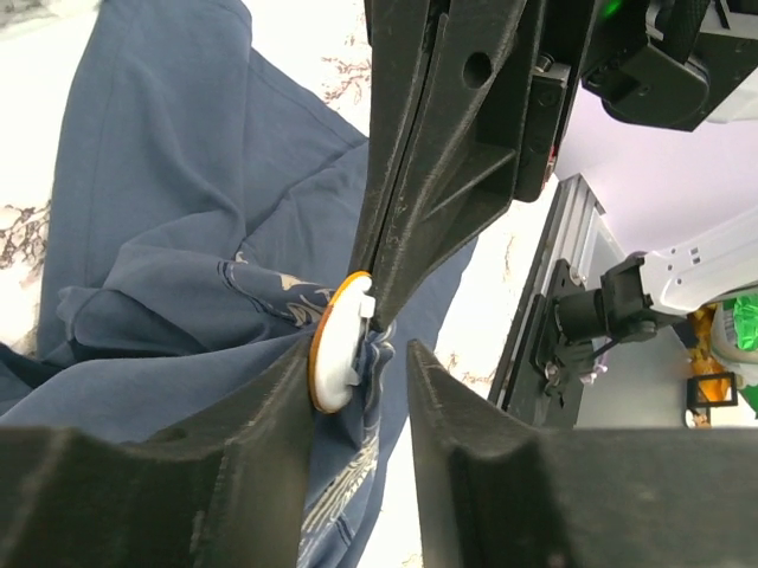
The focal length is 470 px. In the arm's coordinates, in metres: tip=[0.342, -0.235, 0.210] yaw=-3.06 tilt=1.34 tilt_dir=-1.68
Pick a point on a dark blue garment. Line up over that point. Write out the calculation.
Dark blue garment: pixel (209, 188)
Spot straight below the gripper: (362, 348)
Error right in the image ≈ -0.008 m
Error up in the image ≈ 0.149 m
Image right, in the arm's axes = (cos(yaw), sin(yaw)) = (cos(-3.06), sin(-3.06)) = (-0.997, -0.082)
Image up, in the arm's axes = (-sin(yaw), cos(yaw)) = (0.082, -0.997)
Move = error right × image right + error up × image up = -0.008 × (-0.997, -0.082) + 0.149 × (0.082, -0.997) = (0.020, -0.148) m
Target = tip + move = (0.342, -0.235) + (0.020, -0.148) = (0.362, -0.383) m
Distance to move = √(0.020² + (-0.148)²) = 0.149 m
Already lined up (within 0.02 m)? 0.149 ≥ 0.02, so no
